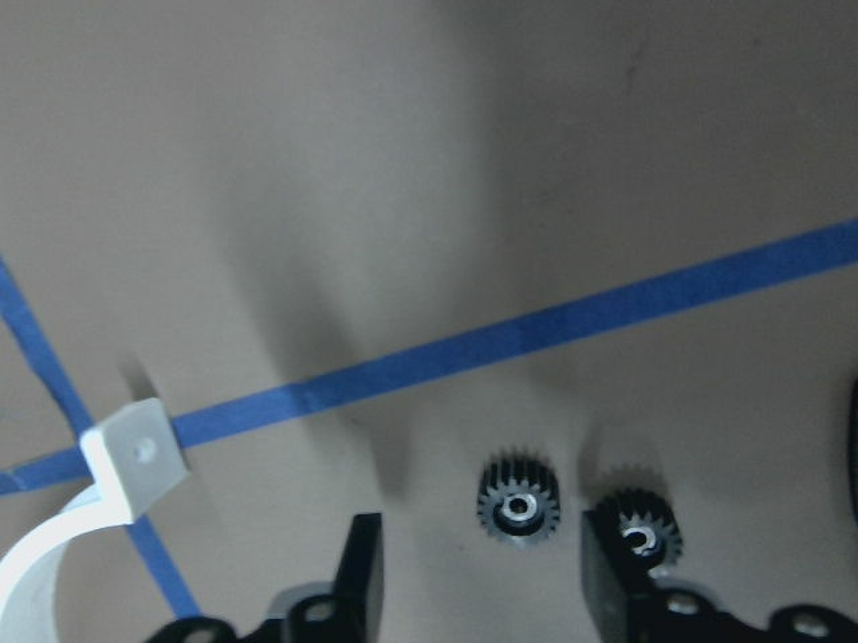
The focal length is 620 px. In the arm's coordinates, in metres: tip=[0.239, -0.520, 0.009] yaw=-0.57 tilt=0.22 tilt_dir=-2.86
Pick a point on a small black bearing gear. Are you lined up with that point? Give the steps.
Small black bearing gear: at (516, 508)
Going straight down, the gripper lands at: (482, 533)
Gap right in the picture ≈ 0.009 m
Gap up in the picture ≈ 0.006 m
Picture right, in the arm's axes = (cos(yaw), sin(yaw)) = (cos(-0.57), sin(-0.57)) = (0.842, -0.540)
Picture up, in the arm's axes = (-sin(yaw), cos(yaw)) = (0.540, 0.842)
Move = gap right · picture right + gap up · picture up = 0.009 · (0.842, -0.540) + 0.006 · (0.540, 0.842) = (0.011, 0.000) m
New position = tip + move = (0.239, -0.520) + (0.011, 0.000) = (0.250, -0.520) m
Distance to move = √(0.011² + 0.000²) = 0.011 m
Lined up (within 0.02 m)? 0.011 < 0.02, so yes
